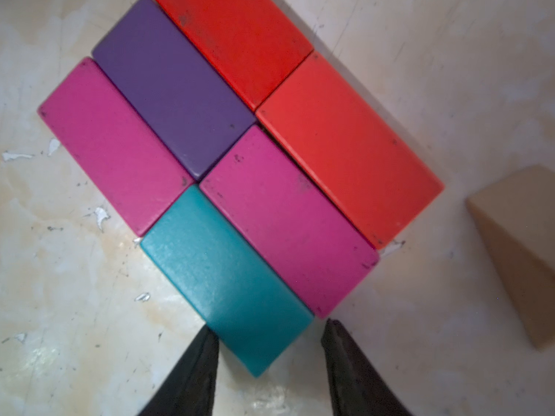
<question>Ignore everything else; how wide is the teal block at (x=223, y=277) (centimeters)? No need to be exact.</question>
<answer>~3 cm</answer>
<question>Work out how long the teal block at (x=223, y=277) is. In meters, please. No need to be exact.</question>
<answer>~0.06 m</answer>
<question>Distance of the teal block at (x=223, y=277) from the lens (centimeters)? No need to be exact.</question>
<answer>~9 cm</answer>
